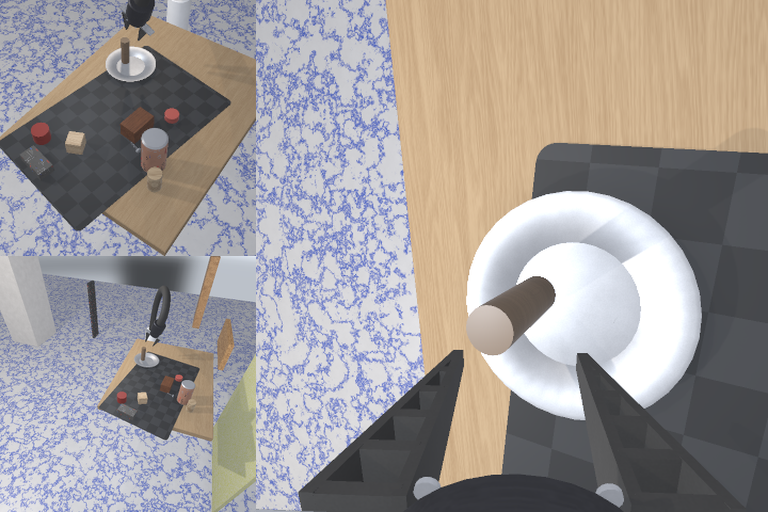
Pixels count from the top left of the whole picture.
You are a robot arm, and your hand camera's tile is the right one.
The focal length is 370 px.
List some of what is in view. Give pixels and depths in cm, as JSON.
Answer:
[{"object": "plate", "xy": [597, 299], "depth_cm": 26.2}, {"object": "cylinder", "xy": [509, 315], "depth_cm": 19.4}]

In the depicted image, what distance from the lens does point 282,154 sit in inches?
58.60

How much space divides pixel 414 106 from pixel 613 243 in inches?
7.65

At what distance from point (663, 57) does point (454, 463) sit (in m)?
0.359

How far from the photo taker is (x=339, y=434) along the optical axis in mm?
1576

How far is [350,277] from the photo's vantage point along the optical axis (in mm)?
1442

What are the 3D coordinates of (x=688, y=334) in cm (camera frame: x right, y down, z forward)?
(11.2, 5.0, 23.4)

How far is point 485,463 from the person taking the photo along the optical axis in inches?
12.61

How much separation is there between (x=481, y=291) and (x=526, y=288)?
5.8 centimetres

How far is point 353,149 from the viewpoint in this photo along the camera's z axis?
1.357 metres

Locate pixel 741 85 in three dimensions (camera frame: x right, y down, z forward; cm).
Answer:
(13.6, -10.1, 22.0)

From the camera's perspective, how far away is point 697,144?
0.232 m

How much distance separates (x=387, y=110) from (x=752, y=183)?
1294mm

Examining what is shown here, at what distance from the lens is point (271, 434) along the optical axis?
5.724ft

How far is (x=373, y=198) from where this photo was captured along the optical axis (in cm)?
135.4
